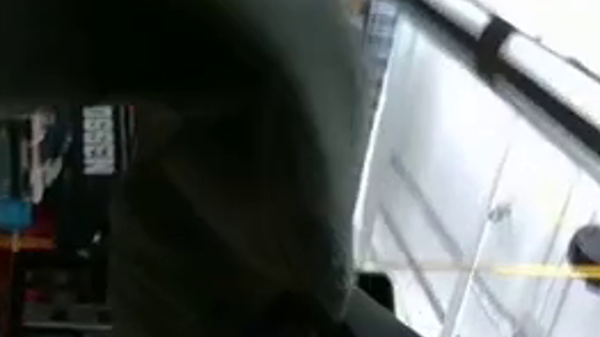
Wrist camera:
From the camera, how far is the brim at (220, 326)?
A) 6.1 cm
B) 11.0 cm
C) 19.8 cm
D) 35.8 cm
B) 11.0 cm

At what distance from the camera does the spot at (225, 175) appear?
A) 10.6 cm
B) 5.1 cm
A) 10.6 cm

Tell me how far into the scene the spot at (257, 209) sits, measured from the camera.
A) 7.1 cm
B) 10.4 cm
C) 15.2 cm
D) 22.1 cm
B) 10.4 cm

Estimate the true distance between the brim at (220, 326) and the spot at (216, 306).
0.3 cm

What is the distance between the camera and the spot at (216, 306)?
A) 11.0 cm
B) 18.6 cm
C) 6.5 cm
A) 11.0 cm

